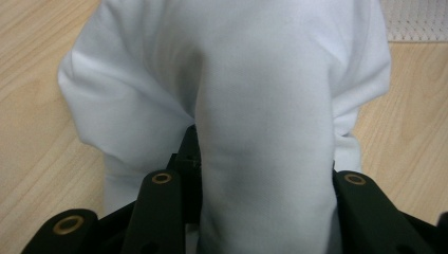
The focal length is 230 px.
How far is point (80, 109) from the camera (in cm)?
10.0
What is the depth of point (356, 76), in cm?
9.2
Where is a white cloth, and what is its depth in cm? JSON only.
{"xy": [262, 70], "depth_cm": 6.0}
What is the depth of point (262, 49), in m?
0.061
